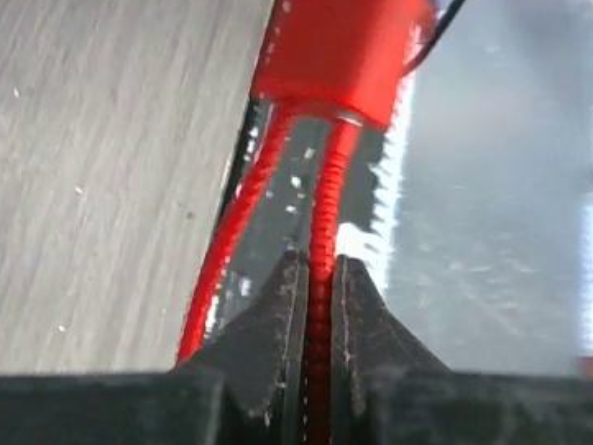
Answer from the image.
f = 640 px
Camera distance of the point at (501,77)? Use cm. Format: JSON -> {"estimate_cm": 58.4}
Checking: how far is the point at (372,212) from my camera right now? Use cm. Format: JSON -> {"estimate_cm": 41.1}
How far into the scene is the point at (138,110), counting from the camera? Use cm. Format: JSON -> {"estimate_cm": 28.8}
Report the point-to-point distance between the point at (501,77) and the point at (372,212). Use cm. Format: JSON -> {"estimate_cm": 25.8}
